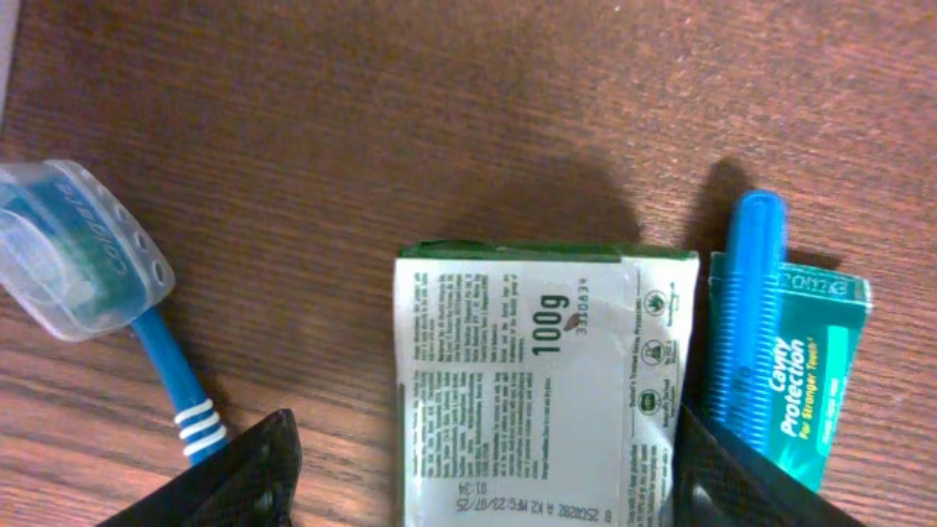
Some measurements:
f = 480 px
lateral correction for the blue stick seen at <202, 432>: 58 mm to the left
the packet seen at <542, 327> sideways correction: 14 mm to the right
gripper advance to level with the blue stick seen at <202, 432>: 7 mm
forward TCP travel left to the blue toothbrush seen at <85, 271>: 8 mm
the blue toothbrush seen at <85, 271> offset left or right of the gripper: 72 mm to the left
